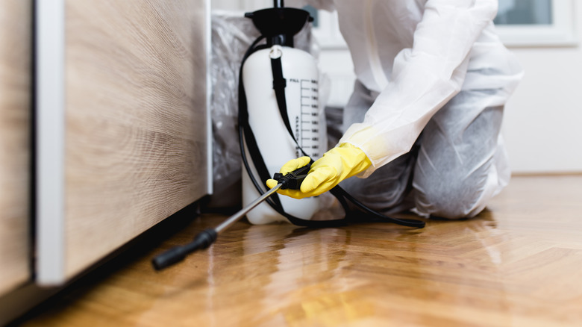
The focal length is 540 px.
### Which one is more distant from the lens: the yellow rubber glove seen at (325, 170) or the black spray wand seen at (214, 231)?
the yellow rubber glove

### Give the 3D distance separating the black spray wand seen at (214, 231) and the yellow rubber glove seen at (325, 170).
31.9 centimetres

